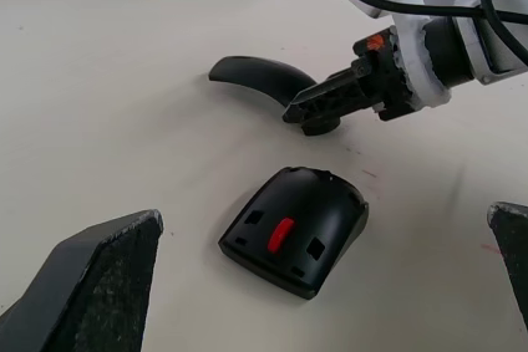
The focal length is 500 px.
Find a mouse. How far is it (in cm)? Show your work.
Location: (300, 223)
Endpoints: (254, 195), (340, 256)
Size in pixels = √((340 − 254)² + (256 − 195)²) = 105 px
Physical size ≈ 5.6 cm
Distance = focal length × physical size / size in pixels = 500 × 5.6 / 105 = 26.7 cm
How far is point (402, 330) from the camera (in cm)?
23.7
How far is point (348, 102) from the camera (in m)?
0.353
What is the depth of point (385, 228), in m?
0.302
